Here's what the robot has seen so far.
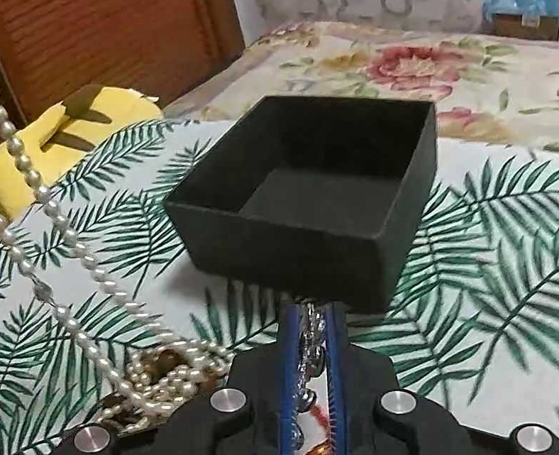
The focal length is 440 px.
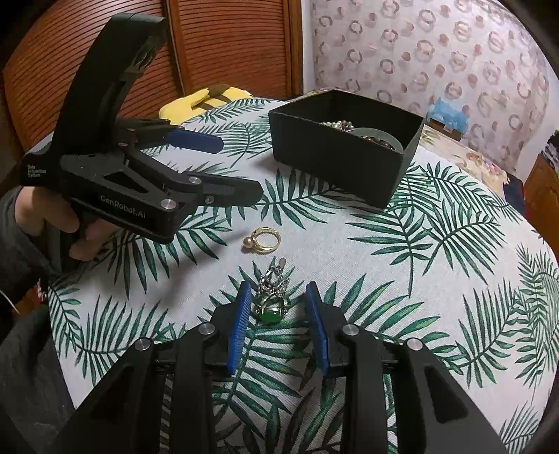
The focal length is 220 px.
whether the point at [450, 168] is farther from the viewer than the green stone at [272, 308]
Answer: yes
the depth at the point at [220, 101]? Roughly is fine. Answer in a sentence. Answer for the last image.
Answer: From the lens, the point at [220, 101] is about 59 cm away.
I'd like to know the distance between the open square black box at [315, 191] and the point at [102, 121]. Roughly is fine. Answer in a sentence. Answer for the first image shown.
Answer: Measured in 3D, the distance from the open square black box at [315, 191] to the point at [102, 121] is 55 cm.
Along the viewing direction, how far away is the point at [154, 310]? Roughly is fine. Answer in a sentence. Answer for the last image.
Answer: The image puts the point at [154, 310] at a depth of 13 cm.
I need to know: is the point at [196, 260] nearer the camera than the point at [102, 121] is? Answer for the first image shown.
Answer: yes
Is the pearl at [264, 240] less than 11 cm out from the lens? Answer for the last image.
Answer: no
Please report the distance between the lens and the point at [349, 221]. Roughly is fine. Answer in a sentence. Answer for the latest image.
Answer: The point at [349, 221] has a depth from the camera of 16 cm.
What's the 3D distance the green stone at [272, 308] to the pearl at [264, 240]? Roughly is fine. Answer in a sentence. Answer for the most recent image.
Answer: The green stone at [272, 308] and the pearl at [264, 240] are 5 cm apart.
